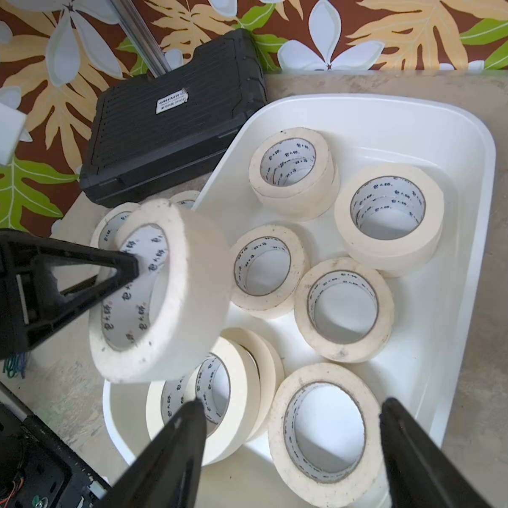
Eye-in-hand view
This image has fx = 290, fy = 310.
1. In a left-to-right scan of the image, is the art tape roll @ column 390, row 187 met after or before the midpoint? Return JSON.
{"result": "after"}
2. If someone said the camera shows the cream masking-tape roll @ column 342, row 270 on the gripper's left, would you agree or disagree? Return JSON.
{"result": "disagree"}
